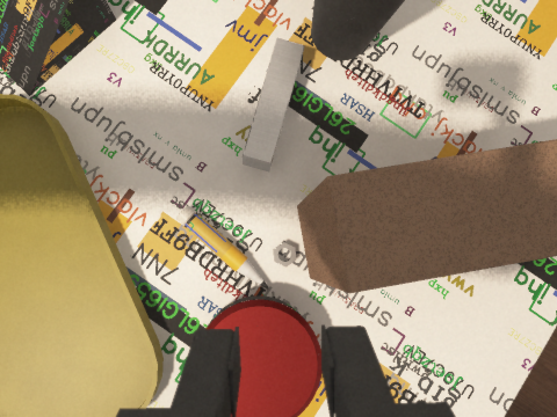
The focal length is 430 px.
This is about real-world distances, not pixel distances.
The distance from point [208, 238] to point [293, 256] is 2.5 inches.
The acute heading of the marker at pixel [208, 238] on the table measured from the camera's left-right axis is 41°.
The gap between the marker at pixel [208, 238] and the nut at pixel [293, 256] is 0.6 inches.
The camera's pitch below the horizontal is 83°.
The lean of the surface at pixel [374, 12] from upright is 6°.
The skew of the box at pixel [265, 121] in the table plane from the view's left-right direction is 75°.
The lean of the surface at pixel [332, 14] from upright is 5°.
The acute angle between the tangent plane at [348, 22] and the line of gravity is 5°.
